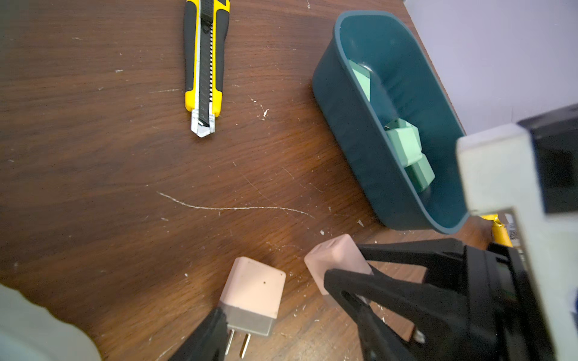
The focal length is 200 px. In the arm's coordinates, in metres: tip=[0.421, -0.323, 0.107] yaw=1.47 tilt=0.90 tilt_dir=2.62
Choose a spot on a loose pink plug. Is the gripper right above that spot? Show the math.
Loose pink plug: at (253, 293)
Going straight down, the gripper lands at: (253, 297)
Offset right in the picture ≈ 0.000 m
Offset up in the picture ≈ 0.002 m
Picture right, in the arm's axes = (cos(yaw), sin(yaw)) = (cos(1.47), sin(1.47)) = (0.101, 0.995)
Picture up, in the arm's axes = (-sin(yaw), cos(yaw)) = (-0.995, 0.101)
Move = offset right · picture right + offset up · picture up = 0.000 · (0.101, 0.995) + 0.002 · (-0.995, 0.101) = (-0.002, 0.000) m
Target = tip + move = (0.421, -0.323) + (-0.002, 0.000) = (0.419, -0.323) m
Length of the move = √((-0.002)² + 0.000²) = 0.002 m
Lined up (within 0.02 m)? 0.002 < 0.02, so yes
